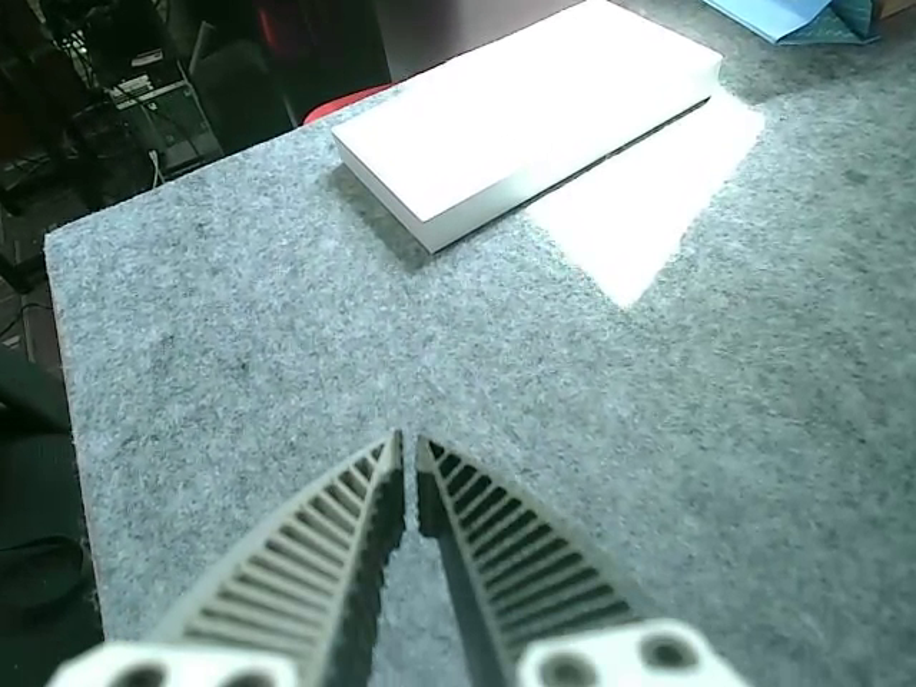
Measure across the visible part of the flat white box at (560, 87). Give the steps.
Real span ≈ 19.0 cm
Edges: (372, 194), (666, 29)
Span in the image = √((666 − 372)² + (194 − 29)²) = 337 px
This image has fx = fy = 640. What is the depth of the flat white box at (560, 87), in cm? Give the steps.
Distance = focal length × real span / span in the image = 640 × 19.0 / 337 = 36.1 cm
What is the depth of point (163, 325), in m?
0.31
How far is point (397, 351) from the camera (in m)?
0.28
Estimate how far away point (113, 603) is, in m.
0.23
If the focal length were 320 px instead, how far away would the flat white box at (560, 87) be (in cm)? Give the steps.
Distance = focal length × real span / span in the image = 320 × 19.0 / 337 = 18.0 cm
